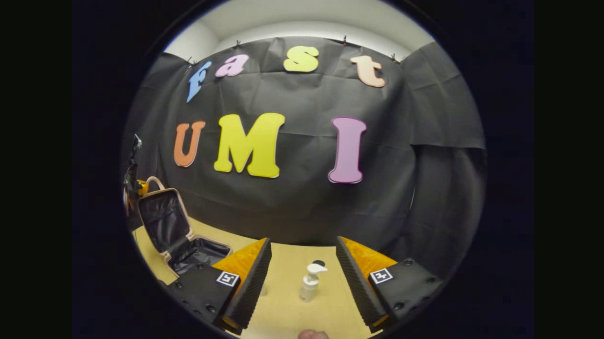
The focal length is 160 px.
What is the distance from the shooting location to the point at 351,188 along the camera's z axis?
0.680 metres

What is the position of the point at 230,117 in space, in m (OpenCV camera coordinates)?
(-0.361, -0.308, 0.710)

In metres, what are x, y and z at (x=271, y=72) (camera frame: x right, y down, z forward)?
(-0.163, -0.632, 0.724)

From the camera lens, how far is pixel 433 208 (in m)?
0.598

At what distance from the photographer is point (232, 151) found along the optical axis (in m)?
0.697

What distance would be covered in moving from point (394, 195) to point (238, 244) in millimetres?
833

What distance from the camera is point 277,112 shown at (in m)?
0.689

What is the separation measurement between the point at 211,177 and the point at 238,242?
0.397 meters

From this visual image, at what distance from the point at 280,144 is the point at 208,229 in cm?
64.1

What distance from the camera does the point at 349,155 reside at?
2.167 ft

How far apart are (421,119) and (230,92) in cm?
110.4

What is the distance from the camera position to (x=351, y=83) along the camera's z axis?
27.36 inches

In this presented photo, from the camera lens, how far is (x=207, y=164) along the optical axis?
0.713 metres

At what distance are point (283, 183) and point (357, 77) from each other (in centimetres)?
76.0

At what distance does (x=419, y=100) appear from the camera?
686mm

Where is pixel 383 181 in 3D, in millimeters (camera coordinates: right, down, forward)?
(408, 60, 710)

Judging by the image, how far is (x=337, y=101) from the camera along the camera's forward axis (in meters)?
0.682

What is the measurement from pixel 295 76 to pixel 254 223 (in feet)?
2.888
